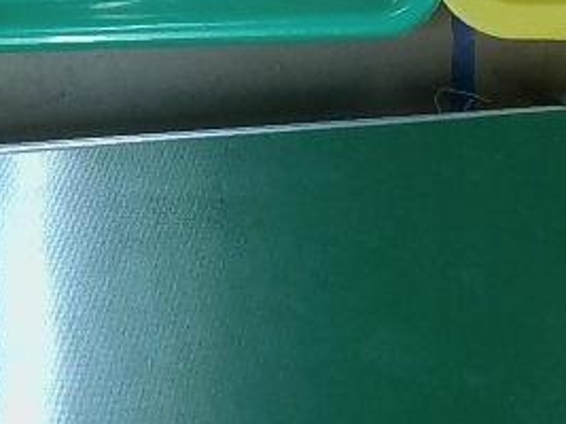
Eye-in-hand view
Q1. Between the surface at <490, 234> and the surface at <270, 236>, how far is it? Tell me briefly.
A1. Roughly 3.4 inches.

Q2. Between the surface at <433, 270> and the surface at <511, 333>, how far is it? Tell me briefly.
A2. Roughly 1.6 inches.

Q3. Between the surface at <329, 359> and the surface at <20, 179>, how far is it? Tell me briefly.
A3. Roughly 5.5 inches.

Q4. Guess how far the surface at <439, 1> is from the lens. Tell me briefly.
A4. Maybe 15.7 inches.

